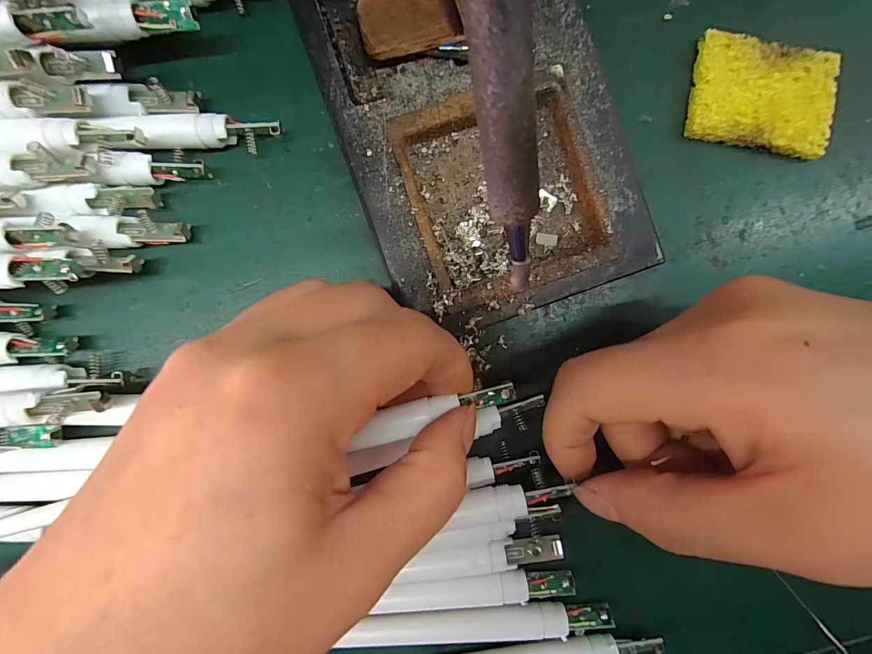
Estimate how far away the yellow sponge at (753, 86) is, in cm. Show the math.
Endpoints: (691, 80), (836, 107)
Actual size ≈ 5.9 cm
Size in the image = √((836 - 691)² + (107 - 80)²) = 147 px
Focal length ≈ 400 px
Depth = focal length · actual size / size in the image = 400 · 5.9 / 147 = 16.1 cm
